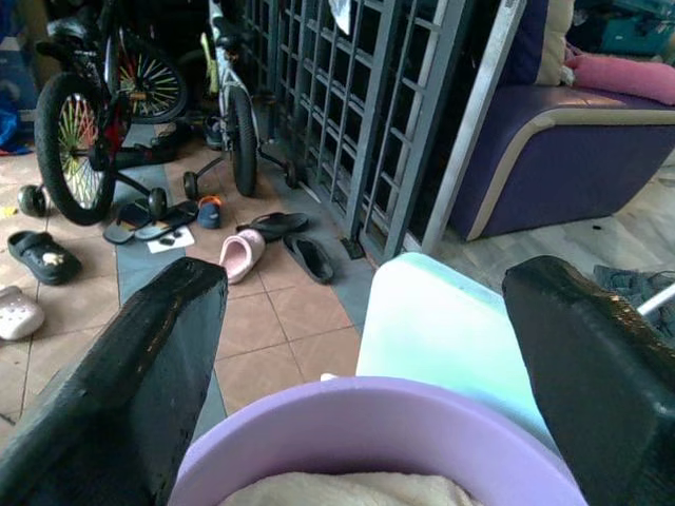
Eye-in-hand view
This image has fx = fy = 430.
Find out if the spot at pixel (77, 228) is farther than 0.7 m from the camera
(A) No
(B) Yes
(B)
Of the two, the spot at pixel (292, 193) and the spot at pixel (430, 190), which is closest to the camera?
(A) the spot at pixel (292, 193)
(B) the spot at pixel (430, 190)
(B)
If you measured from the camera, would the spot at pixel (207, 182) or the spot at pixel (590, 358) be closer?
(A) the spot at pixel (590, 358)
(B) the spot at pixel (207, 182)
(A)
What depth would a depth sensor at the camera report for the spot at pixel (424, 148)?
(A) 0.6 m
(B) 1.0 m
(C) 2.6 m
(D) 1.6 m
(B)
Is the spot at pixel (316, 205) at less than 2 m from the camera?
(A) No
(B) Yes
(B)
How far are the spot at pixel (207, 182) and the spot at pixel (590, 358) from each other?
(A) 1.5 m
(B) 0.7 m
(A)
